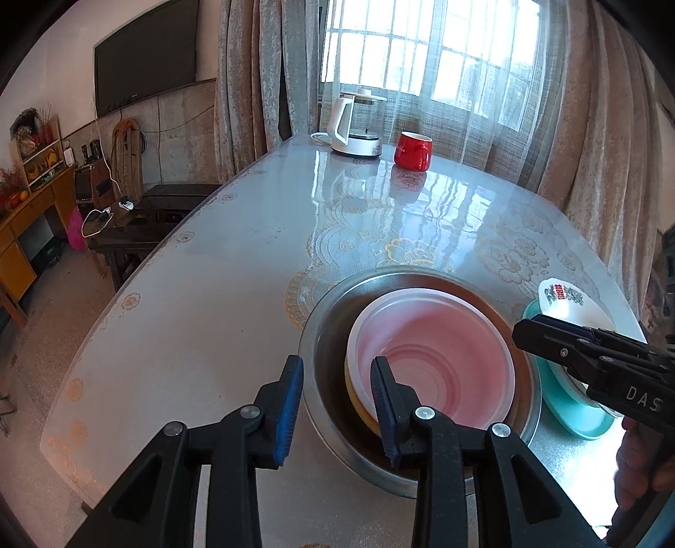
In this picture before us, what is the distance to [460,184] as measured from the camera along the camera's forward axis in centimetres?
54.7

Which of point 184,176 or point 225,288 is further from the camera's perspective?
point 184,176

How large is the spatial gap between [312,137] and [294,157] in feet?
0.566

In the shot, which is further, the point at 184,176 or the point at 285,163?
the point at 184,176

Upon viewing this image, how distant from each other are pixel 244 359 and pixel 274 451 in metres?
0.145

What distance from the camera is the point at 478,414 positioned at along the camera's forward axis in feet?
0.469

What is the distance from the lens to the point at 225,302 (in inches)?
9.26

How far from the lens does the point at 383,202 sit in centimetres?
40.9

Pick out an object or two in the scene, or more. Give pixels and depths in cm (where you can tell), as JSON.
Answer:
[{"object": "white plate", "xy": [561, 300]}, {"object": "pink bowl", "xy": [438, 358], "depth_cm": 19.6}, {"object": "steel basin", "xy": [319, 350], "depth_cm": 15.4}, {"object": "white kettle", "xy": [356, 126], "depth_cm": 54.4}, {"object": "red mug", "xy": [412, 151], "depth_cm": 51.2}, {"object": "tabletop", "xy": [211, 315], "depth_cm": 22.3}]

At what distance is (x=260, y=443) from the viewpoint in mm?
67

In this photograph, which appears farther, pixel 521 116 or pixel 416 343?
pixel 521 116

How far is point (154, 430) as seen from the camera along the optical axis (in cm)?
14.2

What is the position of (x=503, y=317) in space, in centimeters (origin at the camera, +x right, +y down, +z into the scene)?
(14.0, 1.9, 18.3)

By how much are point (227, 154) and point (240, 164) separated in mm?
90

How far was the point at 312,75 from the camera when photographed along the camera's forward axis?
740 mm

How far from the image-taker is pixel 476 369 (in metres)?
0.168

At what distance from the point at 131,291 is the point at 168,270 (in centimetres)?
5.3

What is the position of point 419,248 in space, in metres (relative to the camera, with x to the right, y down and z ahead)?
(0.111, -0.062, 0.329)
